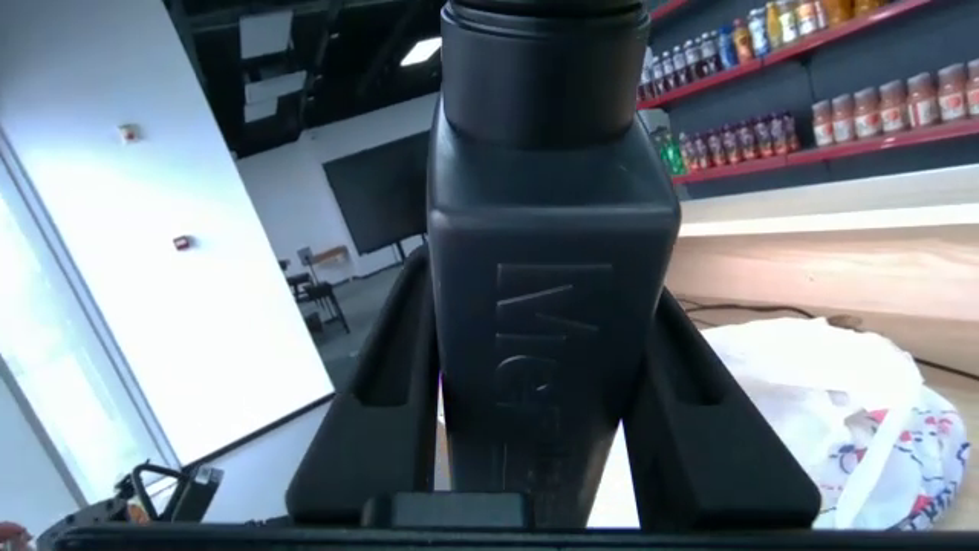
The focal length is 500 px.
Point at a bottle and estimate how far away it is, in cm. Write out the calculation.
Location: (953, 77)
Opposite edges: (952, 65), (952, 120)
Span in pixels = 120 - 65 = 55 px
Physical span ≈ 17.0 cm
Distance = focal length · physical span / span in pixels = 500 · 17.0 / 55 = 154.5 cm
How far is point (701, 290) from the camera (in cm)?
90.5
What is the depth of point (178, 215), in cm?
324.2
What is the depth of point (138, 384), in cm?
320.9
